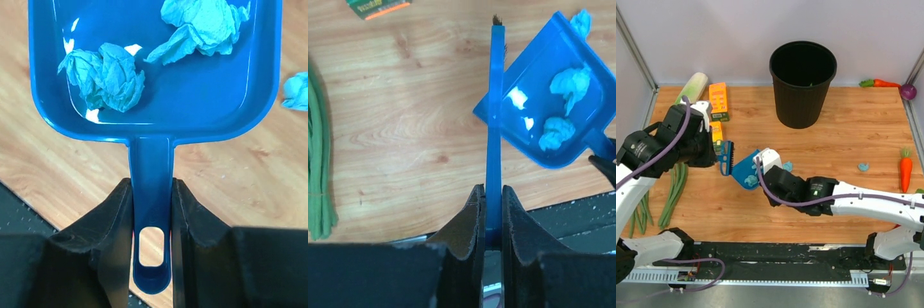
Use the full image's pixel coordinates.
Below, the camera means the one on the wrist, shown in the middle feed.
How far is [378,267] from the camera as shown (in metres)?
0.033

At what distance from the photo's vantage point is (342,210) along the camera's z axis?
1.444 ft

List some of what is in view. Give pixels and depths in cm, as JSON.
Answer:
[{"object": "blue dustpan", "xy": [598, 83], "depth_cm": 27.9}, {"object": "blue hand brush", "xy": [496, 115], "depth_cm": 14.6}]

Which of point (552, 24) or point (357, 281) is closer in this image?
point (357, 281)

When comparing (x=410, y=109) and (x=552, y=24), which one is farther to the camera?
(x=410, y=109)

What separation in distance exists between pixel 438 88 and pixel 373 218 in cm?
22.2

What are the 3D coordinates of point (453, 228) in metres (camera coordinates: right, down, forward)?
(-0.002, 0.023, 0.088)

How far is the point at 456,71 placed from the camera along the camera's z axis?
41.4 cm

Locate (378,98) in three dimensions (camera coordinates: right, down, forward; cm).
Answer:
(-11.7, -7.9, 41.4)

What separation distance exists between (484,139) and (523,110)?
0.523ft

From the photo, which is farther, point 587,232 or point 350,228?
point 587,232

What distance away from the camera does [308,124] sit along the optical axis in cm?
38.5

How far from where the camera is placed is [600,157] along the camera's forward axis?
0.915 feet

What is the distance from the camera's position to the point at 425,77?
0.413m

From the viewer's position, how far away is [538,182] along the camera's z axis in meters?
0.456

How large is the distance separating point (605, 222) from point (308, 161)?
48.5 cm

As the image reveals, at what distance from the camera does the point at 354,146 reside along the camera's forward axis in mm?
424

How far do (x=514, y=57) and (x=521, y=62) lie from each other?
0.160 m
